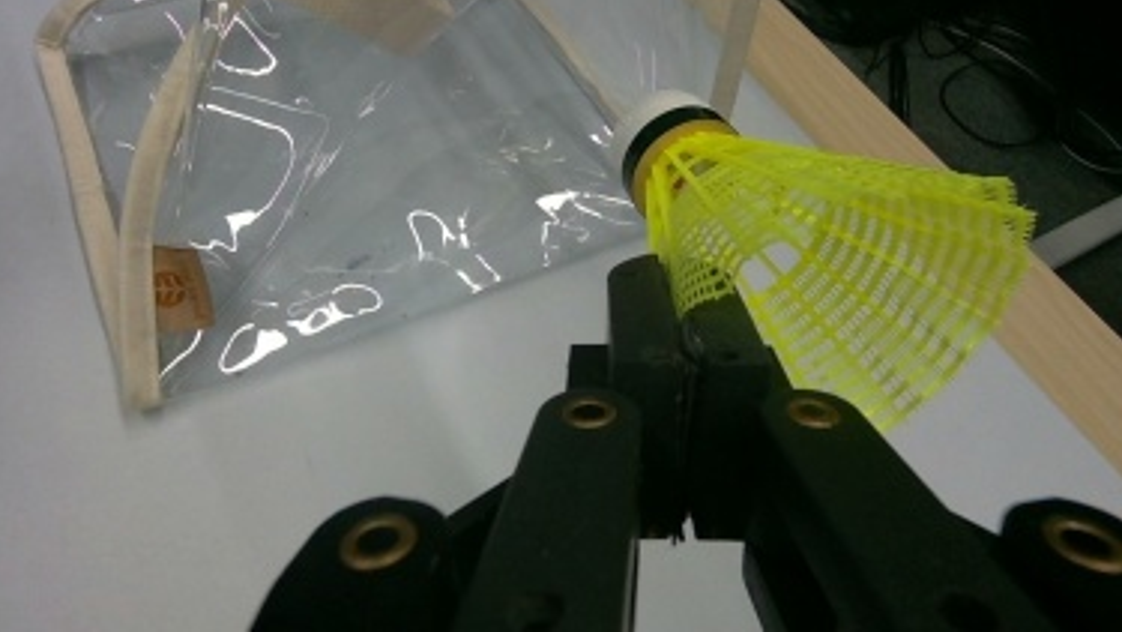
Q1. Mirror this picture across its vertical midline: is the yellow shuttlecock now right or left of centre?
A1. left

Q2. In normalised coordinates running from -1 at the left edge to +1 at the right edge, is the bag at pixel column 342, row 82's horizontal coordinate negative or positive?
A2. negative

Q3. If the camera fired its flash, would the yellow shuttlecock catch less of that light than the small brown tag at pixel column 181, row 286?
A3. no

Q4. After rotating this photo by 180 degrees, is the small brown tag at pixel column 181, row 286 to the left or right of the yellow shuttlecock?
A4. right

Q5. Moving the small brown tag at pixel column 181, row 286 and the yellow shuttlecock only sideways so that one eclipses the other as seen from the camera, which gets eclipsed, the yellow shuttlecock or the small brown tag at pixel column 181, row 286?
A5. the small brown tag

